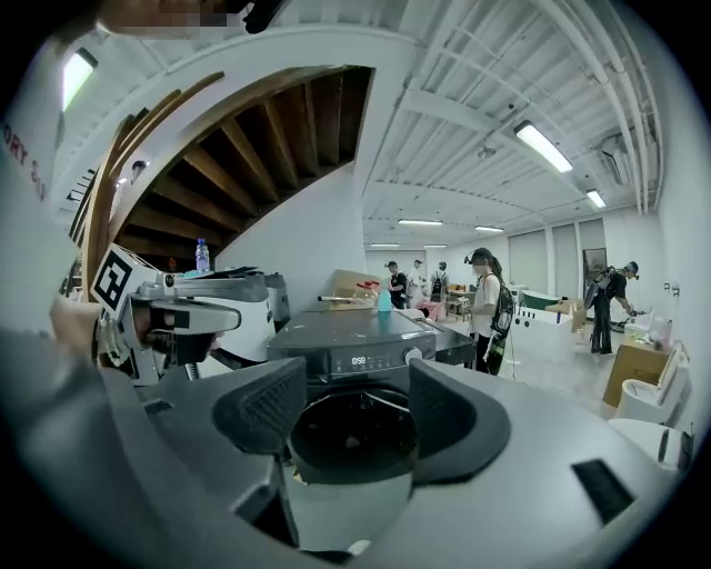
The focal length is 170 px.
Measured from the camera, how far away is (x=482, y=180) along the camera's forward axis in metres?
2.241

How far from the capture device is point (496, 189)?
2.436 metres

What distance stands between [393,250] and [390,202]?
2262mm

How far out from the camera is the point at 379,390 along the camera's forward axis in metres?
0.500

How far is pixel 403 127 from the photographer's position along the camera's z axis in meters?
1.383

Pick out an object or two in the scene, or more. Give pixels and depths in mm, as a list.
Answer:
- washing machine [332, 330]: 652 mm

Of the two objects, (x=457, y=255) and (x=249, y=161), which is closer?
(x=249, y=161)

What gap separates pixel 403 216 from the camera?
412.7 centimetres

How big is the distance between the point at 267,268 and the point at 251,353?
1348 mm

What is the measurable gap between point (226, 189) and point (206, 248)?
0.628 metres

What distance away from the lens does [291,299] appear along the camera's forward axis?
73.83 inches

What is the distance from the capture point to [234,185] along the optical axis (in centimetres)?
114.2

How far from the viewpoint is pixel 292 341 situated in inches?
20.87

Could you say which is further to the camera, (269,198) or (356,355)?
(269,198)

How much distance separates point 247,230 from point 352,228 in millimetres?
1261

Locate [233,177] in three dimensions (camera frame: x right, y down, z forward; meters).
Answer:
(-1.025, -0.853, 1.093)

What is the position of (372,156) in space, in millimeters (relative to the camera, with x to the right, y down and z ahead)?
(176, -1351, 1603)
